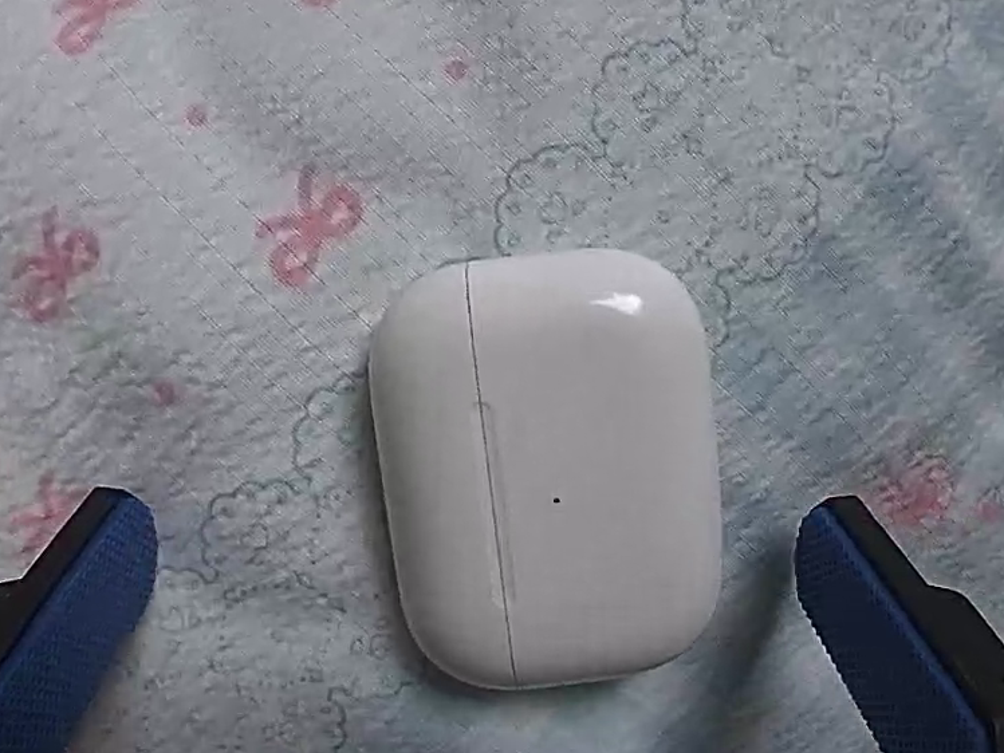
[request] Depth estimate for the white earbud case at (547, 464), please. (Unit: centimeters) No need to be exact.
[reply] ~10 cm
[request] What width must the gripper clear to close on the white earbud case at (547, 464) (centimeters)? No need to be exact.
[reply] ~4 cm
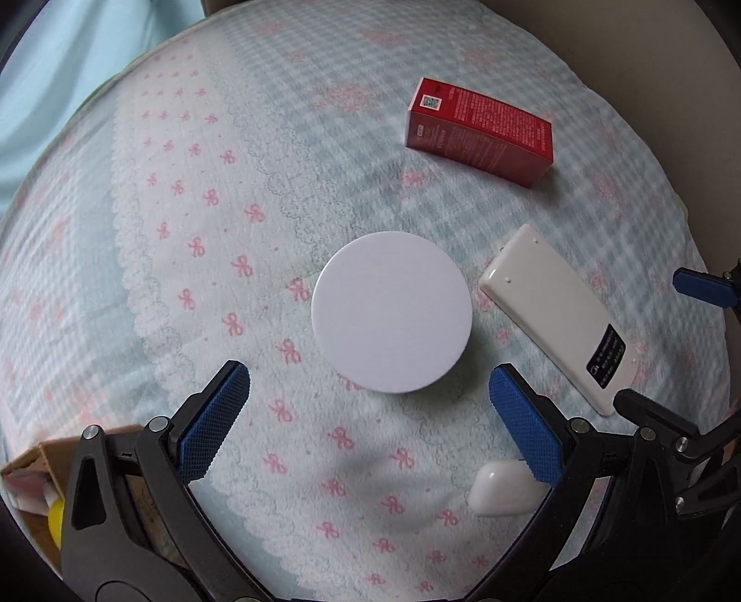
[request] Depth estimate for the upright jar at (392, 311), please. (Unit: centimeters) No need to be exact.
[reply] ~12 cm
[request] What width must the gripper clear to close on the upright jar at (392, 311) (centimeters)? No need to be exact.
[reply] ~7 cm
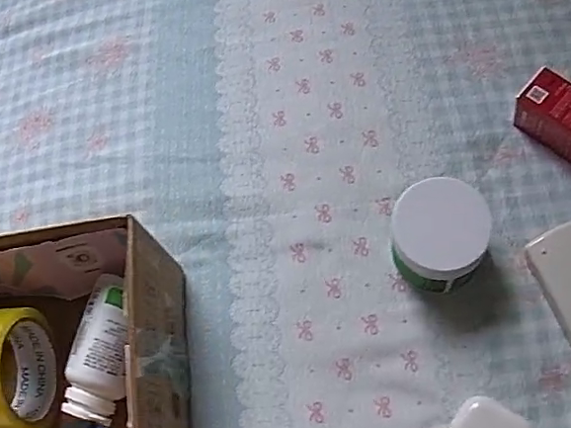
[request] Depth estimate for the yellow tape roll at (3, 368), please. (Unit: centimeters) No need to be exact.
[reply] ~38 cm
